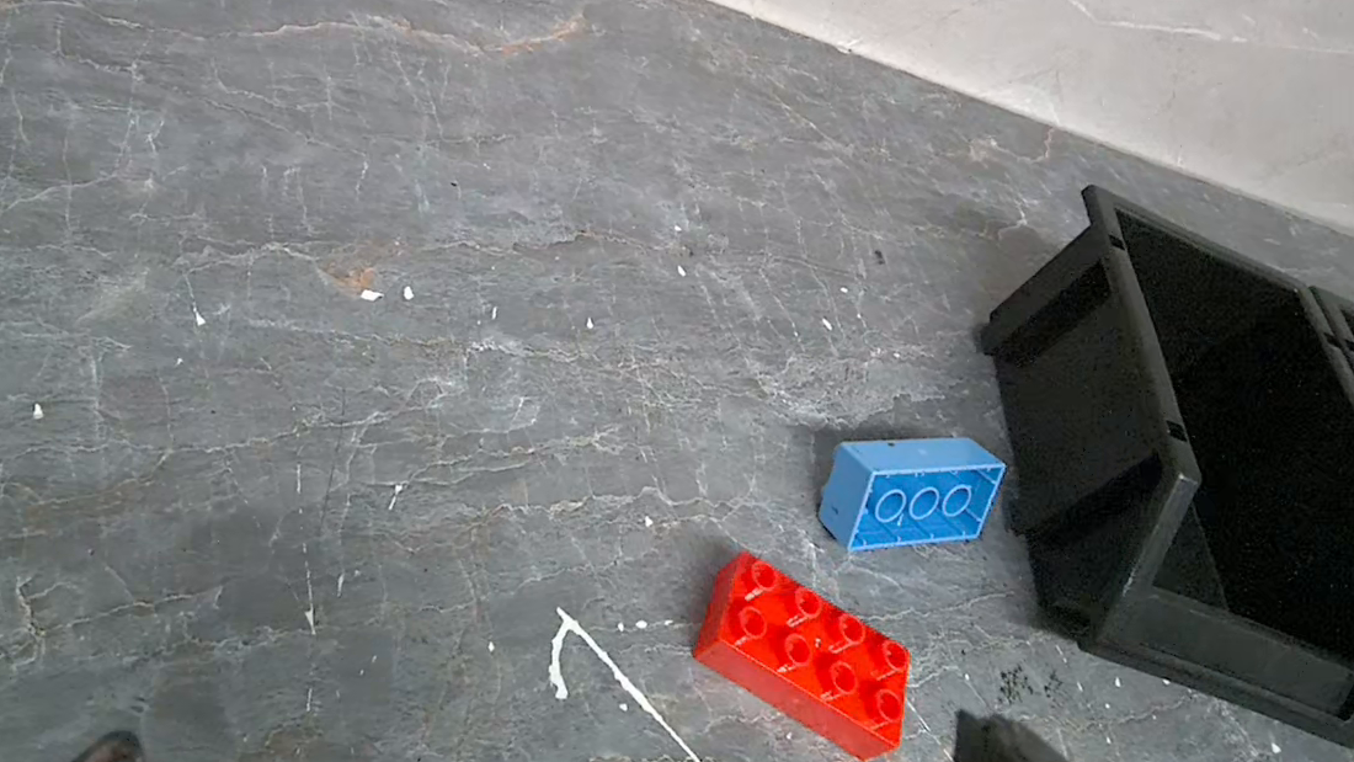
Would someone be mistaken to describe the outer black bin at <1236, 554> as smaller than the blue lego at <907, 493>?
yes
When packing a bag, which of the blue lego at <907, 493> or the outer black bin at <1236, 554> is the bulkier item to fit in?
the outer black bin
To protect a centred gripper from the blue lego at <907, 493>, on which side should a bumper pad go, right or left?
right
